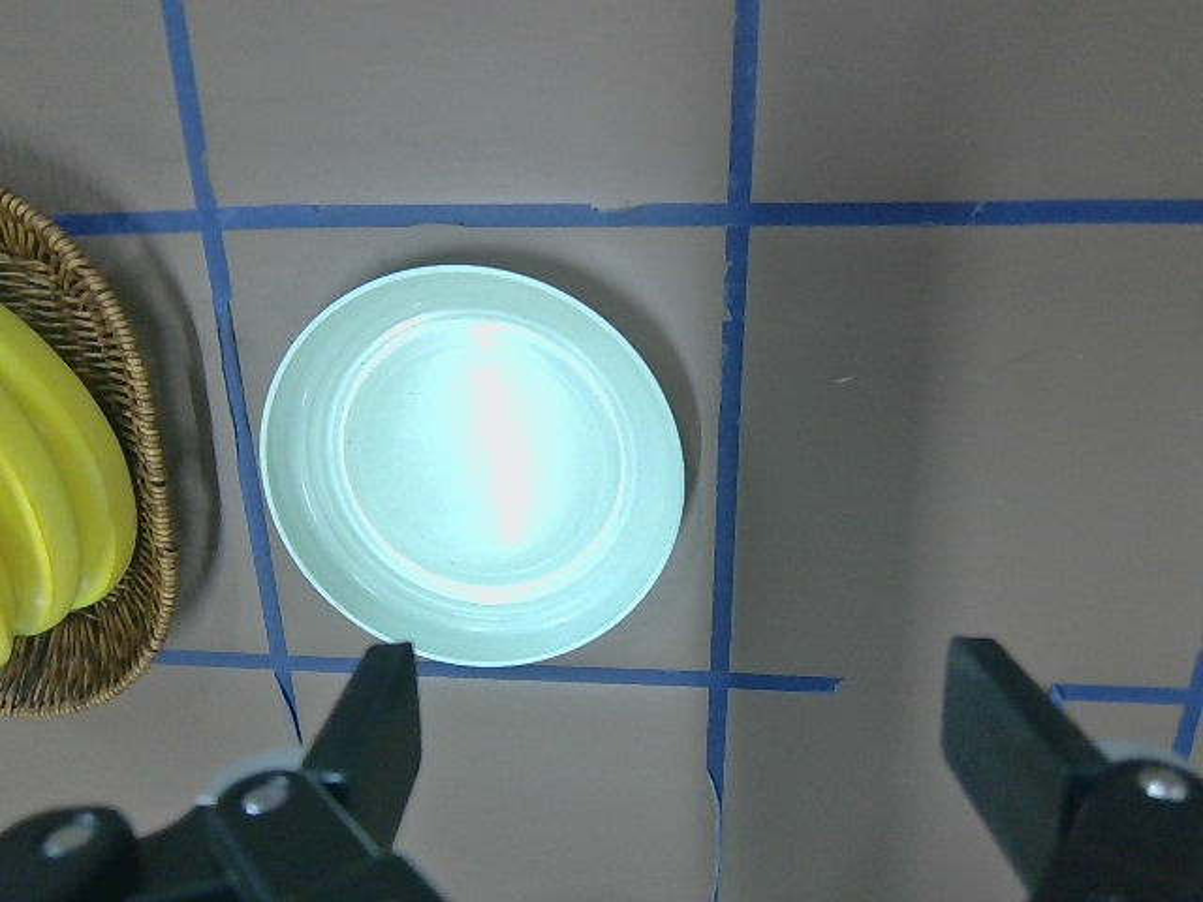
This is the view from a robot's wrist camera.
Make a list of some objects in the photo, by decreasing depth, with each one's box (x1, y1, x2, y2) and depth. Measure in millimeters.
- brown wicker basket: [0, 188, 177, 716], 457 mm
- light green plate: [259, 265, 684, 665], 420 mm
- yellow banana: [0, 303, 137, 609], 396 mm
- yellow banana: [0, 387, 81, 635], 374 mm

